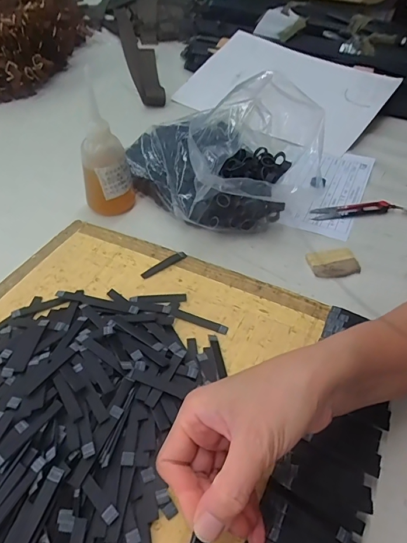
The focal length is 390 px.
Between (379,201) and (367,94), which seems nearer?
(379,201)

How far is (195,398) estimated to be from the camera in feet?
0.820

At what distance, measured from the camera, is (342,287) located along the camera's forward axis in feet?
1.449

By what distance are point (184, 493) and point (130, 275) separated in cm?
25.1

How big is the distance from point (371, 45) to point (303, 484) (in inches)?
34.91

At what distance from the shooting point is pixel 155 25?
105.0cm

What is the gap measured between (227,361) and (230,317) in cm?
5.1

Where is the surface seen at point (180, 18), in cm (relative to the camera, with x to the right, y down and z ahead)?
(-6.2, -66.7, 101.7)

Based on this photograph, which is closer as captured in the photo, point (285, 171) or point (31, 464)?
point (31, 464)

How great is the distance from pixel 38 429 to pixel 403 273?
41.3 cm

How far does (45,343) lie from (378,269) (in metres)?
0.375

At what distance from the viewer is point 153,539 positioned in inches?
10.39

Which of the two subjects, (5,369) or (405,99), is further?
(405,99)

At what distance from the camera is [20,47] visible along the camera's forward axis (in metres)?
0.765

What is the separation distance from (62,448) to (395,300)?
1.193ft

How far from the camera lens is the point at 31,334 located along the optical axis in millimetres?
363

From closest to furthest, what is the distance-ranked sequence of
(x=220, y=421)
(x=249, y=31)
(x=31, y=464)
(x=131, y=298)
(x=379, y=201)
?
1. (x=220, y=421)
2. (x=31, y=464)
3. (x=131, y=298)
4. (x=379, y=201)
5. (x=249, y=31)

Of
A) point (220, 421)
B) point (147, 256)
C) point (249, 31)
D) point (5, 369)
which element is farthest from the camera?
point (249, 31)

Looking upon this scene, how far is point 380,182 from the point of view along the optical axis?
1.933 ft

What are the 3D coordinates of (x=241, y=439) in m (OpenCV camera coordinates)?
(0.022, 0.096, 0.222)

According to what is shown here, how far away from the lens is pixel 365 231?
1.674ft

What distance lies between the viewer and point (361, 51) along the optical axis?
0.827 m

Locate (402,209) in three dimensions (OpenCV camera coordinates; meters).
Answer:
(0.274, -0.085, 0.537)
